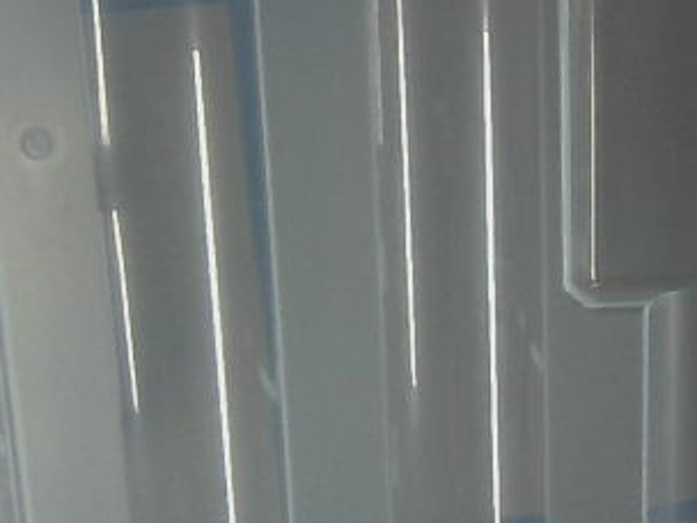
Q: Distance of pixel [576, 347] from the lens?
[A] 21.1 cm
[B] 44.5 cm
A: B
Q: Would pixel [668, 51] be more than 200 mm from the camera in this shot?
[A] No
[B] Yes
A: B
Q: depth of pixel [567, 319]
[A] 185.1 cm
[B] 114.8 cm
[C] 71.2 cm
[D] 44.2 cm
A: D
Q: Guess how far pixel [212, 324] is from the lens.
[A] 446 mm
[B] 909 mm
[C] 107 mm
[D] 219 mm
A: A
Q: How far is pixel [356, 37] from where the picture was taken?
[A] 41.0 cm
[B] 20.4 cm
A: A
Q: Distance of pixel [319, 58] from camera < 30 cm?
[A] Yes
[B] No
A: B
